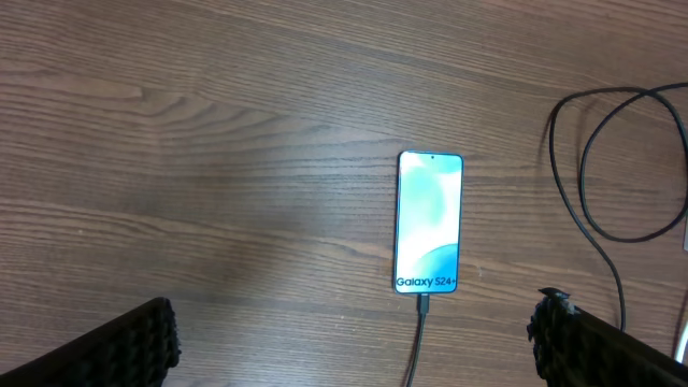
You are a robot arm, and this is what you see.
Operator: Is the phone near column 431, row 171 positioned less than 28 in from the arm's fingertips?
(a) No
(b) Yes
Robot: b
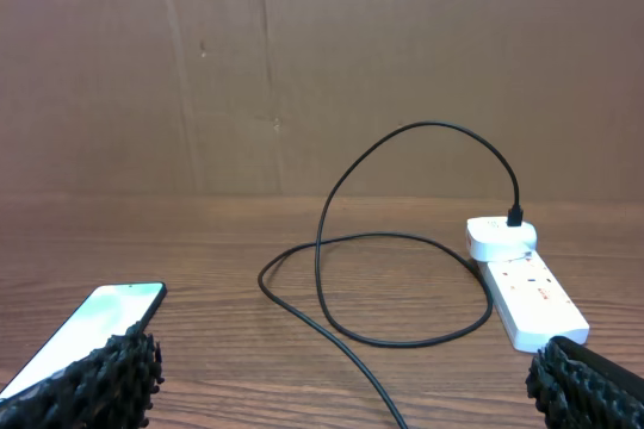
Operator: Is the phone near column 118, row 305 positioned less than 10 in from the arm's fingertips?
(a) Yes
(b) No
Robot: b
